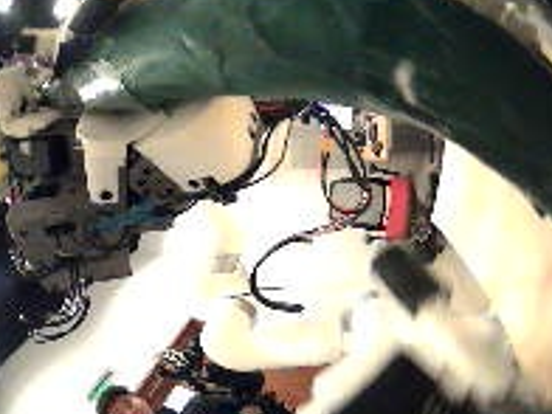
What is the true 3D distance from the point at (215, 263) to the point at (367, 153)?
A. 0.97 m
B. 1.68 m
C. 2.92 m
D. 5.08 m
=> B. 1.68 m
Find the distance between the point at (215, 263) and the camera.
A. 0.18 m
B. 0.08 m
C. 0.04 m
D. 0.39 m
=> D. 0.39 m
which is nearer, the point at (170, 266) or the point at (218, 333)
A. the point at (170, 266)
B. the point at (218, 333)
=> B. the point at (218, 333)
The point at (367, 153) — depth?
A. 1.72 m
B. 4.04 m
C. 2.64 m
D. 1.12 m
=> A. 1.72 m
